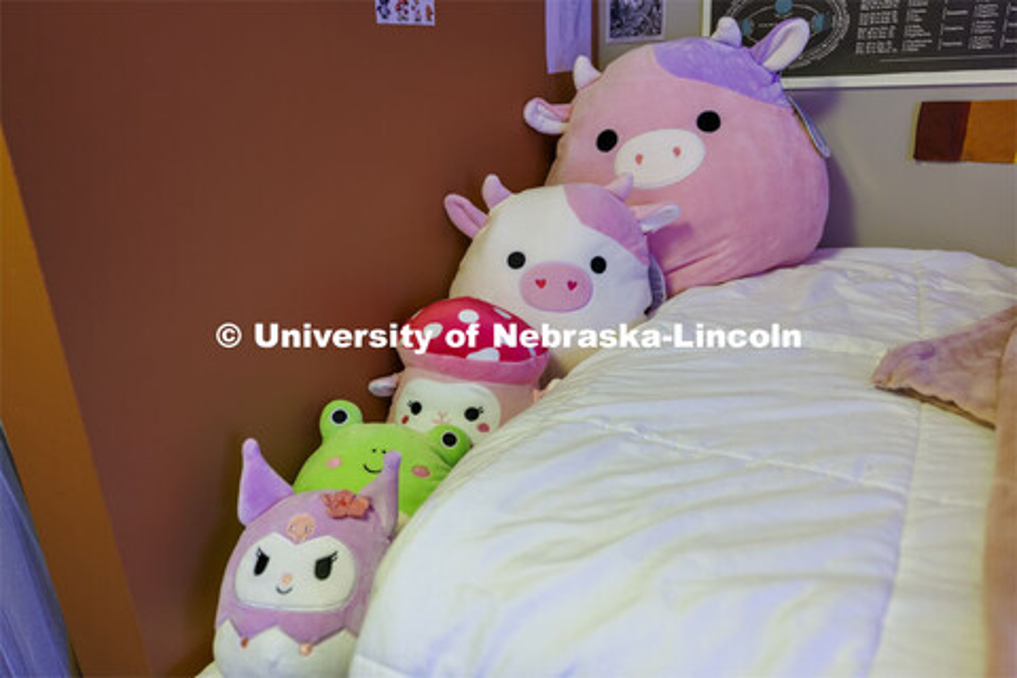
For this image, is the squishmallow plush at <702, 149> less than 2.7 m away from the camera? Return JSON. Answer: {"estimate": true}
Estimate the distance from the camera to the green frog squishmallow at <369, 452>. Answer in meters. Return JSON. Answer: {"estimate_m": 1.13}
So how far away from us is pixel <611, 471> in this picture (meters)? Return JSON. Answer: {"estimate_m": 0.92}
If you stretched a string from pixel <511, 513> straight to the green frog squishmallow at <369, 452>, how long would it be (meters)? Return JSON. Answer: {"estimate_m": 0.31}
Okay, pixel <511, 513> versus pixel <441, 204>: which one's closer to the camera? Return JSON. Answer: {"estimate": "pixel <511, 513>"}
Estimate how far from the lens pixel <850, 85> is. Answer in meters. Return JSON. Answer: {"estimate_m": 1.59}
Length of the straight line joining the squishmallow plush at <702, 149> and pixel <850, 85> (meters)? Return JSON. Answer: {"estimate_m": 0.35}
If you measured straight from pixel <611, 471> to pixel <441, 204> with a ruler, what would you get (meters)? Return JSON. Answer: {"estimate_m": 0.62}
